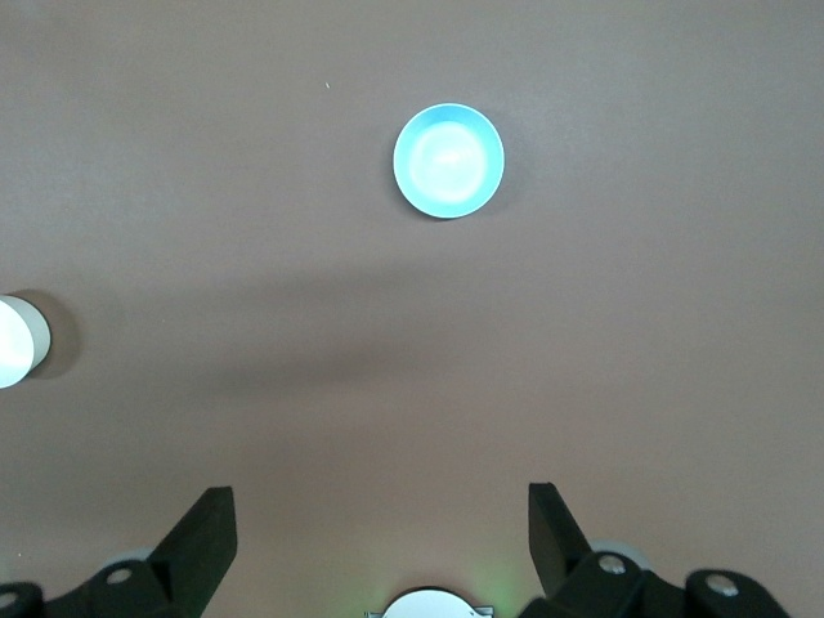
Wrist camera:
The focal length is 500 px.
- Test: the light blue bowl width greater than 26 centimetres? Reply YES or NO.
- NO
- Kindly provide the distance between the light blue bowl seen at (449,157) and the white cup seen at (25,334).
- The 3D distance between the light blue bowl seen at (449,157) and the white cup seen at (25,334) comes to 54 centimetres.
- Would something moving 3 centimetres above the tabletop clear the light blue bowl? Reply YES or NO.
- YES
